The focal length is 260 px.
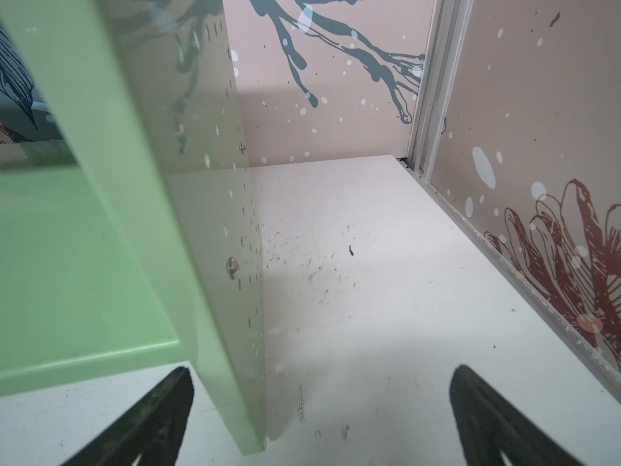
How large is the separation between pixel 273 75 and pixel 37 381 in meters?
0.424

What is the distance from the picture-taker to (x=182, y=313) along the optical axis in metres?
0.076

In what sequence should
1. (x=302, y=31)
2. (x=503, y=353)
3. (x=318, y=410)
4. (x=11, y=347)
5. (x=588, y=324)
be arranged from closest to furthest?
1. (x=11, y=347)
2. (x=318, y=410)
3. (x=503, y=353)
4. (x=588, y=324)
5. (x=302, y=31)

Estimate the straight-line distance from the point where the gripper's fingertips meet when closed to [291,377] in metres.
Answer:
0.116

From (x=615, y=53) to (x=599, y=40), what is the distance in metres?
0.019

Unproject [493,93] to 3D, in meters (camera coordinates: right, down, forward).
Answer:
(0.235, -0.168, 0.323)

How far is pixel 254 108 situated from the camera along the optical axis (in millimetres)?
431

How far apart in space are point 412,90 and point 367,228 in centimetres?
27.3

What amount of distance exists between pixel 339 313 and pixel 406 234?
139mm

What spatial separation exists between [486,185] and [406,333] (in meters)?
0.252

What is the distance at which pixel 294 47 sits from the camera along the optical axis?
389 millimetres

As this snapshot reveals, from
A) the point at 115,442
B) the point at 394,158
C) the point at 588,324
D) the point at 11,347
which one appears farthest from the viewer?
the point at 394,158

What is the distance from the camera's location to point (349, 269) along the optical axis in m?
0.277

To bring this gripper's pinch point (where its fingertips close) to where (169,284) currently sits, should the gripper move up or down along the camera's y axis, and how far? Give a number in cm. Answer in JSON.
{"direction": "up", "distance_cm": 3.7}

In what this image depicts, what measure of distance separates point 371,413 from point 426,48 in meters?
0.472

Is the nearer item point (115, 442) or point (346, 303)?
point (115, 442)

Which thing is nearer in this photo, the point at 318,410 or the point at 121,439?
the point at 121,439

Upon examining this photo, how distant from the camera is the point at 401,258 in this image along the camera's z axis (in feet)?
0.939

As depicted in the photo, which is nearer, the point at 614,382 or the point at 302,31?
the point at 614,382

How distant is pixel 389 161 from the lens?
0.466 m

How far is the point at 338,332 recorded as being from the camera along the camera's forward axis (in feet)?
0.730

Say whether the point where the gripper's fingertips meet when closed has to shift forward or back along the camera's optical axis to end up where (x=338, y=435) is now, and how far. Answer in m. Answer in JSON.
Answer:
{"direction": "forward", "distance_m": 0.075}

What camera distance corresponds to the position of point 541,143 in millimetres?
268

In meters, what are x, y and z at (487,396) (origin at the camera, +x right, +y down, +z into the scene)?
(0.052, 0.045, 0.075)

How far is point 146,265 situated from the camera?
64 mm

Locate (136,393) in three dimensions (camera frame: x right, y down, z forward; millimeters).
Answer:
(-124, 107, 195)

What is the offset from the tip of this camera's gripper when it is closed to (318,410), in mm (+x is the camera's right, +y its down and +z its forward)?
(2, 64, 86)
